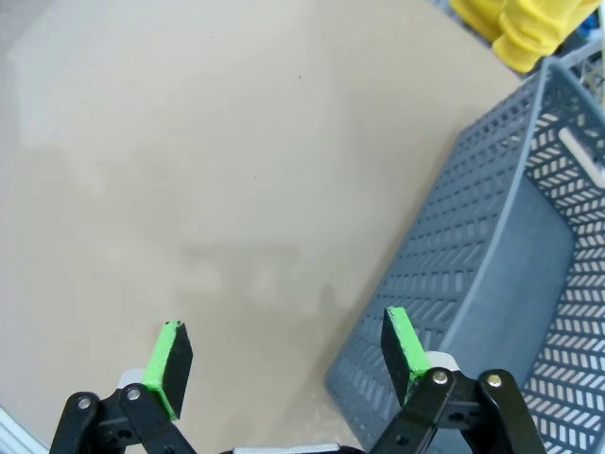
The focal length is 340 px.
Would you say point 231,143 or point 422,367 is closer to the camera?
point 422,367

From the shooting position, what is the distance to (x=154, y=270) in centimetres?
23.6

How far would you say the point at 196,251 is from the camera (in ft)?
0.80

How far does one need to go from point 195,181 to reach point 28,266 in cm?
15.8

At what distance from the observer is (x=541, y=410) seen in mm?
240

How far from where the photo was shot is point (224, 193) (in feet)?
0.83

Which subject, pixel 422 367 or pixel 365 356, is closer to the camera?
pixel 422 367

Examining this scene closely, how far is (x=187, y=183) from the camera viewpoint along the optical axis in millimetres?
247

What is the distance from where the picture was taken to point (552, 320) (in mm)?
297

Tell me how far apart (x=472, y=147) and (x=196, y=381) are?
0.28 m

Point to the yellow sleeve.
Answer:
(525, 31)

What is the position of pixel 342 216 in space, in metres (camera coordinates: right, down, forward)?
(0.031, -0.016, 0.268)

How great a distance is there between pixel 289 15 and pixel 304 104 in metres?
0.10

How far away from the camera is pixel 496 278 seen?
288 millimetres

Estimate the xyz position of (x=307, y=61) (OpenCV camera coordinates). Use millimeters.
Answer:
(5, -154, 278)

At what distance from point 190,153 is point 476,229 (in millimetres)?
205

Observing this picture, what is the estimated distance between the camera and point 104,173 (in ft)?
0.77

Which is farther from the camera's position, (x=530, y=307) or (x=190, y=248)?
(x=530, y=307)
